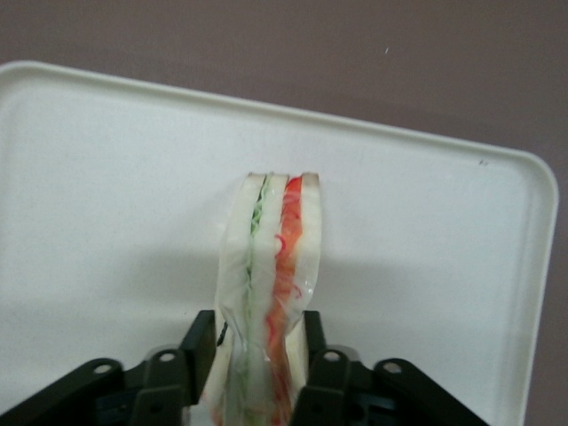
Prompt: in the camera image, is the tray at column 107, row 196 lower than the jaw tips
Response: No.

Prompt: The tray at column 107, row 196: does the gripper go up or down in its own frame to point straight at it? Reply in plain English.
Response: For pointing at the tray at column 107, row 196, the required vertical shift in the gripper frame is up.

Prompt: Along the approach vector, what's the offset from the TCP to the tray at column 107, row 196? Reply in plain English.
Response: Around 58 millimeters to go.

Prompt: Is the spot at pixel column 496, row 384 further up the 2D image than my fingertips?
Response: No.

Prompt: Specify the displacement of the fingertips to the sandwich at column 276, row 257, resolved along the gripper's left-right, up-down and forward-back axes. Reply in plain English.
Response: 7 millimeters to the right, 33 millimeters up and 6 millimeters forward, gripper frame.

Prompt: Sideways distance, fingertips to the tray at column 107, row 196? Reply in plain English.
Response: 97 millimeters to the left, approximately.

